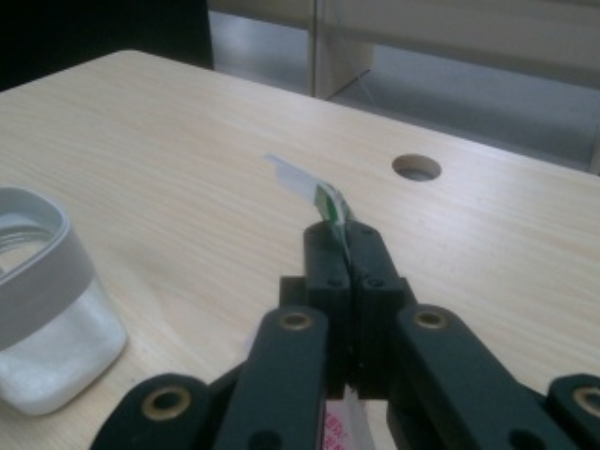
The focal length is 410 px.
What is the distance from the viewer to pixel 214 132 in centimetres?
48.4

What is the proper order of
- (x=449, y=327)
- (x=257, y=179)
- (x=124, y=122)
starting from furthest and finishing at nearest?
(x=124, y=122)
(x=257, y=179)
(x=449, y=327)

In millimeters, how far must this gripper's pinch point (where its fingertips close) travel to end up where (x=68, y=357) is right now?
197

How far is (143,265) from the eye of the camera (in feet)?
1.055

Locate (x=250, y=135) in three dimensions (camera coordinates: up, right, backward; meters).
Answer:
(0.104, -0.058, -0.476)

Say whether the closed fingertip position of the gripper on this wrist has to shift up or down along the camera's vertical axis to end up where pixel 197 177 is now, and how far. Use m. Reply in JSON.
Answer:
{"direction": "up", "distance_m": 0.055}

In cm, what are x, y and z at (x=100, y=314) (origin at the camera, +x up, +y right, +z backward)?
(-5.4, -12.2, -24.8)

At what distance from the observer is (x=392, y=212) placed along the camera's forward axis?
0.369 m

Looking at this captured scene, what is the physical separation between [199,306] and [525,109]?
214.2 cm

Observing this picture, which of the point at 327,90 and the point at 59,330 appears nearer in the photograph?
the point at 59,330

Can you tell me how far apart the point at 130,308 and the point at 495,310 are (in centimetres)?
26.0

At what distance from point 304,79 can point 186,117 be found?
69.12 inches

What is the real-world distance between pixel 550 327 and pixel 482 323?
4.5 centimetres

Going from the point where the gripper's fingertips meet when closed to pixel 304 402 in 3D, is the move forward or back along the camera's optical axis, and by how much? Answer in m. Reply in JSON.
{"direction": "back", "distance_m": 0.060}

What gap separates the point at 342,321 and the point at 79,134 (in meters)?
0.497

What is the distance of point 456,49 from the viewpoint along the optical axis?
1.559m

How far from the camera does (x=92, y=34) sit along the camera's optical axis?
3.601 feet

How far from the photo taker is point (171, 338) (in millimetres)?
272

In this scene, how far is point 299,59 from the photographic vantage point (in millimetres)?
2382

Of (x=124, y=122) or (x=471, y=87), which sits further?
(x=471, y=87)

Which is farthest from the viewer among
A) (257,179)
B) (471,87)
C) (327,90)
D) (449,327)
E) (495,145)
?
(471,87)

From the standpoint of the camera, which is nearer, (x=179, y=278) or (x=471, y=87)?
(x=179, y=278)

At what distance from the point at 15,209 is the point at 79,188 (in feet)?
0.610

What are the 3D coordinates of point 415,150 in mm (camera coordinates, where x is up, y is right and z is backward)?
(82, 127, -449)

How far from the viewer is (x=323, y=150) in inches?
17.68

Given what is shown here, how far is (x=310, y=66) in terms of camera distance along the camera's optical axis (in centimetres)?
181.7

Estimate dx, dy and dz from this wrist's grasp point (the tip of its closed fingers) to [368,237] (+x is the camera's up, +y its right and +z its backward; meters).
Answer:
(0.004, 0.008, 0.011)
